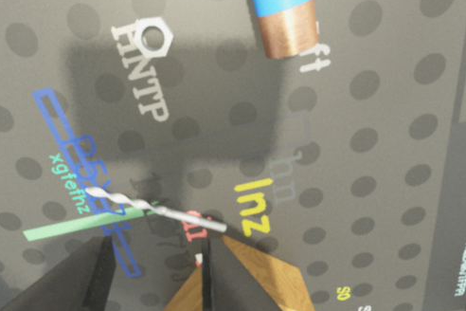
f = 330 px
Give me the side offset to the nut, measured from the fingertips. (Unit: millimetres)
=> left by 3 mm
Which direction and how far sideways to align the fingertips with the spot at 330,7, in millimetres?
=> right by 50 mm
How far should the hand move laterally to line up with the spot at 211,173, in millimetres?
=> right by 18 mm
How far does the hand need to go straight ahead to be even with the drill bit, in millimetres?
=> 23 mm
